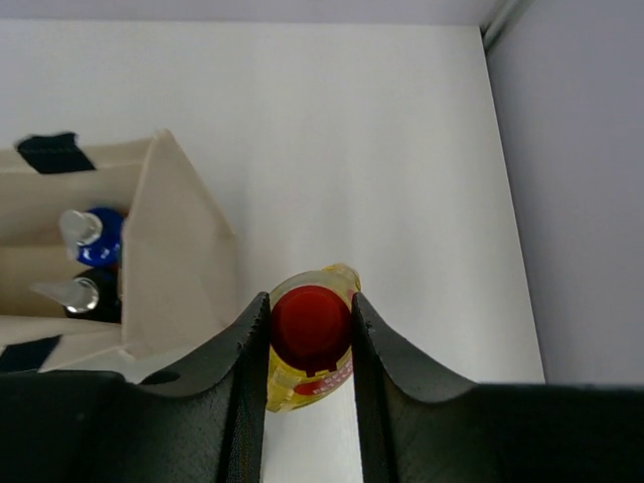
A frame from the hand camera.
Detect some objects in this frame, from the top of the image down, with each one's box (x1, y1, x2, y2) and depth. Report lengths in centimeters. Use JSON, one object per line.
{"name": "beige storage box", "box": [0, 131, 237, 370], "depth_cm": 31.1}
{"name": "blue bottle", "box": [59, 207, 124, 267], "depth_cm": 32.8}
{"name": "black bottle", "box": [31, 268, 121, 323], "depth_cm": 31.8}

